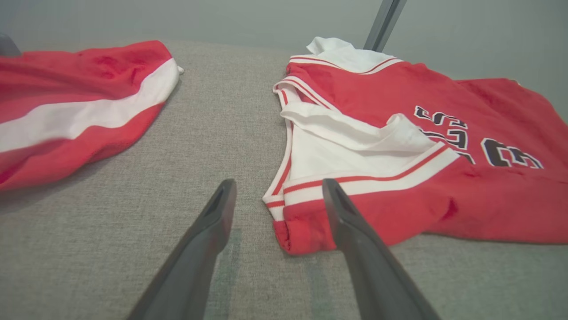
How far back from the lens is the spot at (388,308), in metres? About 0.053 metres.
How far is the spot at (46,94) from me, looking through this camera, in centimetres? It's about 16.1 centimetres away.
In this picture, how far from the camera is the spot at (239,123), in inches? I'd estimate 7.9 inches.
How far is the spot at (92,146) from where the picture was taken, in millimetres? Roughly 148 millimetres.
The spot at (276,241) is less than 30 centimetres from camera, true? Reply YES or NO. YES
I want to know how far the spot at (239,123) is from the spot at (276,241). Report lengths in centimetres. About 11.0 centimetres, straight-line.
